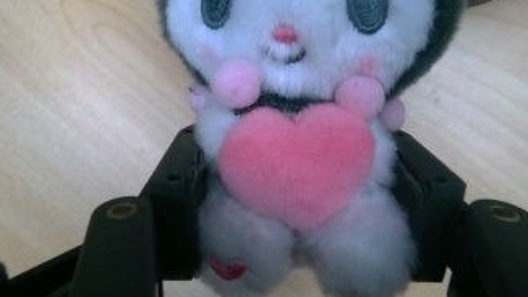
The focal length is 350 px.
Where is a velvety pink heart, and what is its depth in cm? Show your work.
Position in the image: (293, 161)
Edge pixels: (235, 127), (358, 188)
Apparent span = √((358 − 235)² + (188 − 127)²) = 137 px
Real span ≈ 2.7 cm
Depth = focal length × real span / apparent span = 350 × 2.7 / 137 = 6.9 cm
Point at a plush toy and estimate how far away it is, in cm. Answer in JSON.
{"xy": [311, 26], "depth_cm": 6.5}
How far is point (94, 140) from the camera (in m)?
0.175
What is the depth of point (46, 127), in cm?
17.6
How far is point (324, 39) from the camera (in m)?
0.066
